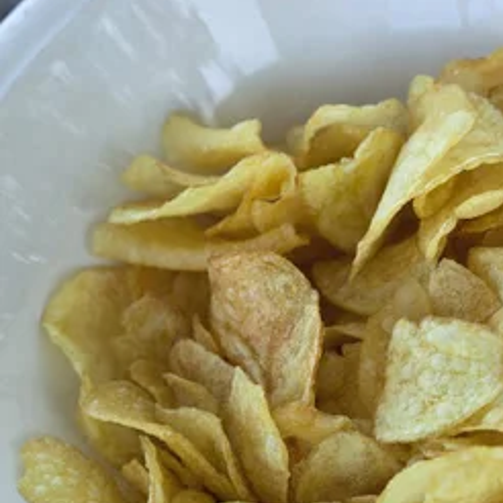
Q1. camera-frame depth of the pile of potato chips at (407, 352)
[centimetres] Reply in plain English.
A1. The pile of potato chips at (407, 352) is at a depth of 61.7 cm.

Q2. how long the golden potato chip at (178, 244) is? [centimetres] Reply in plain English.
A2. End to end, the golden potato chip at (178, 244) spans about 5.9 cm.

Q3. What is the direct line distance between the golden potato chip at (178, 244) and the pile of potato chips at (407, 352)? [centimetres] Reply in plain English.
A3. The distance separating the golden potato chip at (178, 244) and the pile of potato chips at (407, 352) is roughly 8.6 cm.

